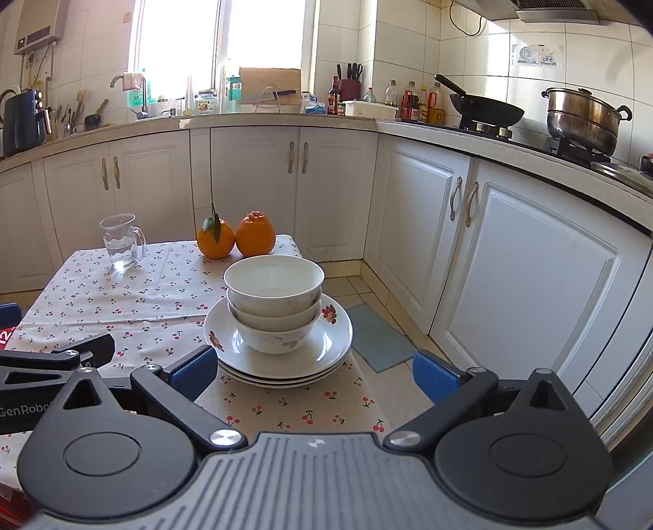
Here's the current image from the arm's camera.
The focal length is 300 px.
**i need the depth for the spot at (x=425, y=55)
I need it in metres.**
Around 1.307 m

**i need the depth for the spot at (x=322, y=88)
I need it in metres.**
Around 1.511 m

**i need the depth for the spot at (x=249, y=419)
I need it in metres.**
Around 0.291 m

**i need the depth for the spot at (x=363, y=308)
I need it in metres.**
Around 1.406 m

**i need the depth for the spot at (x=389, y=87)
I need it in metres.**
Around 1.336 m

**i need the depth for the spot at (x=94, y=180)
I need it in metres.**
Around 1.012 m

